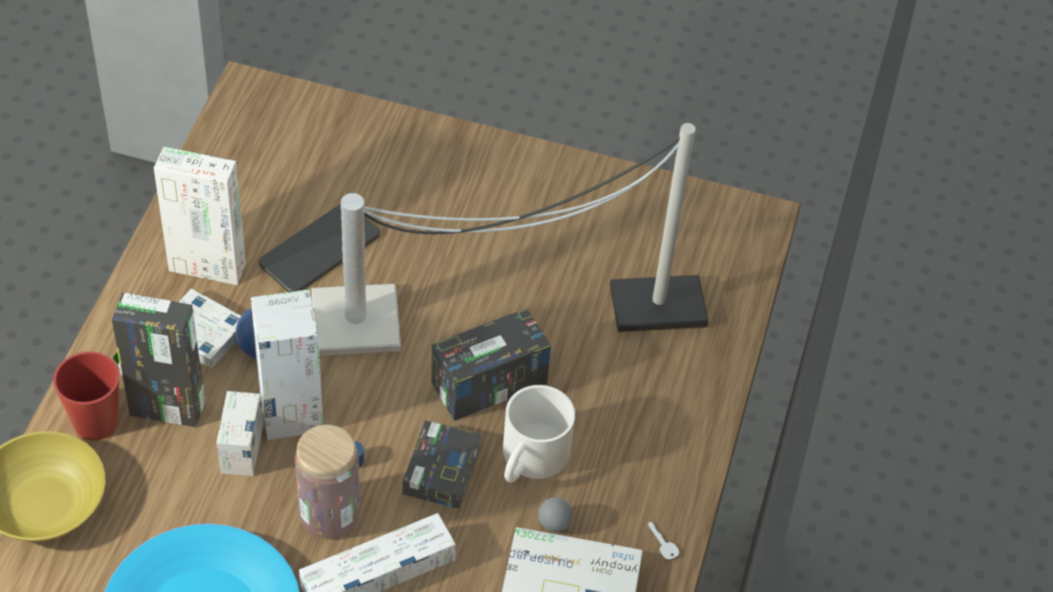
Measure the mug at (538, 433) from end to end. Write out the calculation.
Physical span ≈ 11.0 cm
Opposite edges: (535, 477), (542, 385)
Apparent span = √((542 - 535)² + (477 - 385)²) = 92 px
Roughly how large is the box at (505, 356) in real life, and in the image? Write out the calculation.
Physical span ≈ 15.0 cm
Opposite edges: (433, 386), (547, 340)
Apparent span = √((547 - 433)² + (386 - 340)²) = 123 px
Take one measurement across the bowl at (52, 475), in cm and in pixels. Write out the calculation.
Physical span ≈ 12.9 cm
Opposite edges: (52, 431), (52, 538)
Apparent span = 538 - 431 = 107 px
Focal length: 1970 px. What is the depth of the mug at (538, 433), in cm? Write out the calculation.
Depth = focal length × physical span / apparent span = 1970 × 11.0 / 92 = 235.5 cm
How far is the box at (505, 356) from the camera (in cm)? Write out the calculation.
Depth = focal length × physical span / apparent span = 1970 × 15.0 / 123 = 240.2 cm
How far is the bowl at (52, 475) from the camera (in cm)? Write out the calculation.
Depth = focal length × physical span / apparent span = 1970 × 12.9 / 107 = 237.5 cm
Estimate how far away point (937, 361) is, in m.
3.48
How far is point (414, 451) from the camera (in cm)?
232.5
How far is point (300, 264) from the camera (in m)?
2.52
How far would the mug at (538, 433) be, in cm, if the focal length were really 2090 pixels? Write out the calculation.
Depth = focal length × physical span / apparent span = 2090 × 11.0 / 92 = 249.9 cm
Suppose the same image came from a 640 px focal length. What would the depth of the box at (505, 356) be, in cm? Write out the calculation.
Depth = focal length × physical span / apparent span = 640 × 15.0 / 123 = 78.0 cm
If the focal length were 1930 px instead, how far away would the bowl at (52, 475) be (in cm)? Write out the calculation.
Depth = focal length × physical span / apparent span = 1930 × 12.9 / 107 = 232.7 cm
